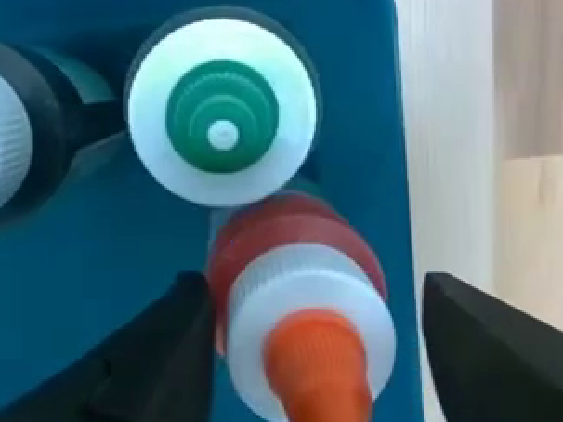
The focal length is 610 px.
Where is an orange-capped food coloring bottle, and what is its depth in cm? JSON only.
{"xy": [294, 274], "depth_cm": 9.0}
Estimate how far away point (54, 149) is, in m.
0.10
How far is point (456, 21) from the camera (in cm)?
18.1
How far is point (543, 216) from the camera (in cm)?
19.4
